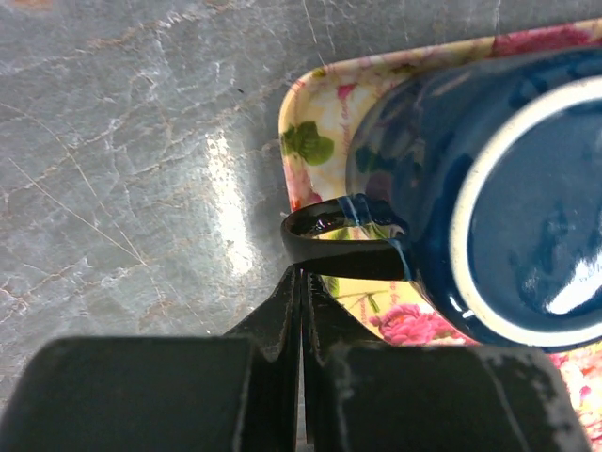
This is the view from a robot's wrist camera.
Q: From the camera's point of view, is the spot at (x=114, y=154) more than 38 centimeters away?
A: No.
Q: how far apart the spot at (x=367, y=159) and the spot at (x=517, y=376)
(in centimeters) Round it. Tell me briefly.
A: Approximately 12 centimeters.
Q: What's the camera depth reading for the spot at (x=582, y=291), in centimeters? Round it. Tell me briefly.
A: 10 centimeters, roughly.
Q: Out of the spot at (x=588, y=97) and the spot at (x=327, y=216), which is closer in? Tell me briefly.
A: The spot at (x=588, y=97) is closest.
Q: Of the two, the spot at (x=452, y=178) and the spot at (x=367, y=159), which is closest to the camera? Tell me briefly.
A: The closer one is the spot at (x=452, y=178).
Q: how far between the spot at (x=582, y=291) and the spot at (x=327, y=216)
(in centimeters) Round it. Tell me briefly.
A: They're about 9 centimeters apart.
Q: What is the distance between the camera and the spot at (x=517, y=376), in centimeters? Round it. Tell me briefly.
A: It's about 3 centimeters away.
